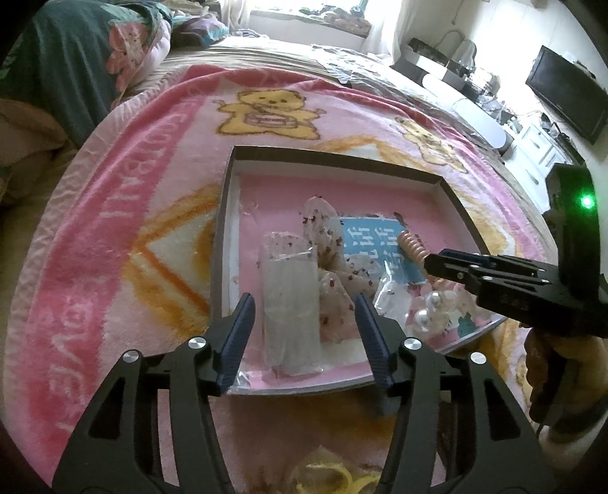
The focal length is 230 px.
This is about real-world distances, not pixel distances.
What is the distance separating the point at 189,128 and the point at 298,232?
0.793 feet

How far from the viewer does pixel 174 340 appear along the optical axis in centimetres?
14.2

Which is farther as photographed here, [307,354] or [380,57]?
[380,57]

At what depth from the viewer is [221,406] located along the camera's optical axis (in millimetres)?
121

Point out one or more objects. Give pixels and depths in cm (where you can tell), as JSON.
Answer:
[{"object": "clear plastic bag", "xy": [291, 304]}, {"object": "tan ribbed hair clip", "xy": [412, 247], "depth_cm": 22.5}, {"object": "small clear packet", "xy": [391, 292]}, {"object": "spotted sheer bow", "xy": [326, 235], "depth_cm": 18.6}, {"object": "shallow dark-rimmed box", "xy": [334, 158], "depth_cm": 26.3}]

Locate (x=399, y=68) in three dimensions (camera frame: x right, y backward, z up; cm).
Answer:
(108.4, -195.3, 196.7)

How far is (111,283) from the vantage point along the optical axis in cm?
15.1

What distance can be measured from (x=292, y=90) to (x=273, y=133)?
208 millimetres

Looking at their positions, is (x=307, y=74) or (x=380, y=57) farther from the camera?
(x=380, y=57)

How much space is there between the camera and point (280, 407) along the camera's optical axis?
0.427 ft

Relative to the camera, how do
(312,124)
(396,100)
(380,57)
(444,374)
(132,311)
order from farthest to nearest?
(380,57)
(396,100)
(312,124)
(132,311)
(444,374)

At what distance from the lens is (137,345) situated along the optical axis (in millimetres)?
130

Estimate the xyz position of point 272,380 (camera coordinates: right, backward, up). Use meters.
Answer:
(-0.021, -0.138, -0.093)

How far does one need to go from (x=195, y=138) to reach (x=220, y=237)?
20.0cm

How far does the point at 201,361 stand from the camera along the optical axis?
0.226ft

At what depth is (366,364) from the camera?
15.9 cm

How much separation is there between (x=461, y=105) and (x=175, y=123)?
81.05 inches

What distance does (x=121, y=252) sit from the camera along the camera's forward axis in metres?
0.170
